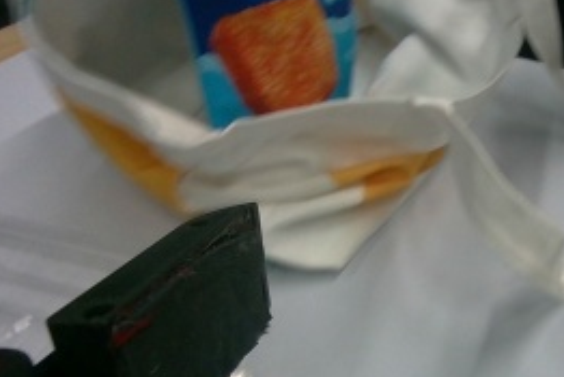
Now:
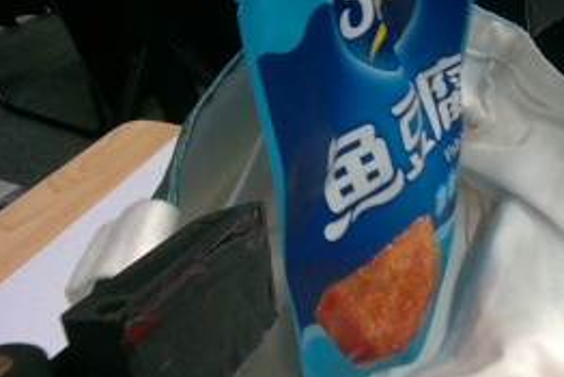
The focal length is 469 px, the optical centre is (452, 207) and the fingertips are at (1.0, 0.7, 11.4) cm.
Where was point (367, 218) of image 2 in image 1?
out of view
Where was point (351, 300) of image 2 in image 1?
[244, 43]
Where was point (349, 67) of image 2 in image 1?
out of view
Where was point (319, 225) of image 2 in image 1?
out of view
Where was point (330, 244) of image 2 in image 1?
out of view
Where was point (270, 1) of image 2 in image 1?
out of view
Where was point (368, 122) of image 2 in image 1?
out of view
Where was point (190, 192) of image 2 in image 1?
out of view
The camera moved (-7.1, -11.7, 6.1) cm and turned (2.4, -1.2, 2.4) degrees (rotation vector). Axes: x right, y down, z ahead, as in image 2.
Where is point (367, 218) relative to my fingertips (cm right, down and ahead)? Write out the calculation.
In image 1: out of view, so can't triangulate
Depth ≈ 19.3 cm
Right of the camera = (x - centre x) * depth / focal length = (367 - 452) * 19.3 / 469 = -3.5 cm
Down from the camera = (y - centre y) * depth / focal length = (218 - 207) * 19.3 / 469 = 0.5 cm
From the fingertips = (right, down, depth) - fingertips = (-3.5, 0.5, 19.3) - (1.0, 0.7, 11.4) = (-4.5, -0.2, 7.9) cm
Between the fingers? no
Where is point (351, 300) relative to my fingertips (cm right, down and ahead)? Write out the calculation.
In image 1: (244, 43)
Lens distortion: small
Without the rotation = (244, 43) rotated by (-2.4, 1.2, -2.4) degrees = (252, 75)
Shift in y = 75 - 300 = -225 px
Pixels from centre = 75 - 207 = -132 px
Depth = (focal length * move down - pixels from centre * move ahead) / shift = (469 * (-11.7) - (-132) * 6.1) / (-225) = (-5487.3 - (-805.2)) / (-225) = -4682.1 / (-225) = 20.8 cm
Right of the camera = (x - centre x) * depth / focal length = (351 - 452) * 20.8 / 469 = -4.5 cm
Down from the camera = (y - centre y) * depth / focal length = (300 - 207) * 20.8 / 469 = 4.1 cm
From the fingertips = (right, down, depth) - fingertips = (-4.5, 4.1, 20.8) - (1.0, 0.7, 11.4) = (-5.5, 3.4, 9.4) cm
Between the fingers? no
